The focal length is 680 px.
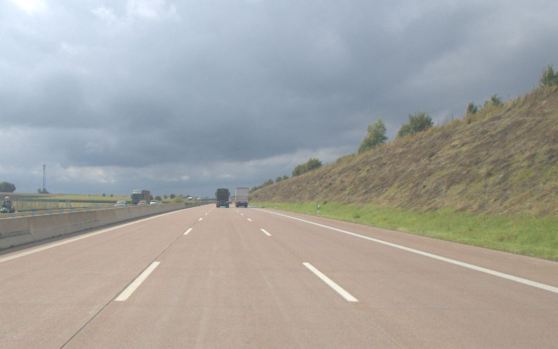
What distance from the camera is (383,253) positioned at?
1955 cm

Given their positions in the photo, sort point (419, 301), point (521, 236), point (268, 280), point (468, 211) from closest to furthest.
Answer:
point (419, 301) → point (268, 280) → point (521, 236) → point (468, 211)

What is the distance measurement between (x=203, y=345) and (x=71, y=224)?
2217 cm

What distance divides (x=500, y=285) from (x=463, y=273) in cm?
195

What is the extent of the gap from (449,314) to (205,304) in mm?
3367

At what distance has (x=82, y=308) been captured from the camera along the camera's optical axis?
9306mm

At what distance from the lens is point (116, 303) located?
9.62 m

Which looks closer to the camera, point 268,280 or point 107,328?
point 107,328

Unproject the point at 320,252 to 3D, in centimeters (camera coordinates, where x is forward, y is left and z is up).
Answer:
(1935, -117, -210)

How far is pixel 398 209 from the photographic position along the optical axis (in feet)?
174

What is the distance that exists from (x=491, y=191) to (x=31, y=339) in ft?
116

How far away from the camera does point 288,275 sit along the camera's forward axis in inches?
533

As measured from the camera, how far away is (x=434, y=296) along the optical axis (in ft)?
35.7

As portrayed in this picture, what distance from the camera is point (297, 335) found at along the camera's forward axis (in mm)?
7614

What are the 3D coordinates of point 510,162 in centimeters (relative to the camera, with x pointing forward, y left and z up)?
(4277, -1411, 66)

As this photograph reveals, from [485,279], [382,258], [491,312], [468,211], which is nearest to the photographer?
[491,312]

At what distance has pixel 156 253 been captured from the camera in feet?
60.0

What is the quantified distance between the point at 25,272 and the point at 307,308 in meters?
6.71

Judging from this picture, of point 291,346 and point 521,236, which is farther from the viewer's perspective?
point 521,236

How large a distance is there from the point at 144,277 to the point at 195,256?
4830 mm

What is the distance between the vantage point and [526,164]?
131 ft

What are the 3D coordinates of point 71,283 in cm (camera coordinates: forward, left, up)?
(1185, 368, -183)

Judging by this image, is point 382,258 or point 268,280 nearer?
point 268,280
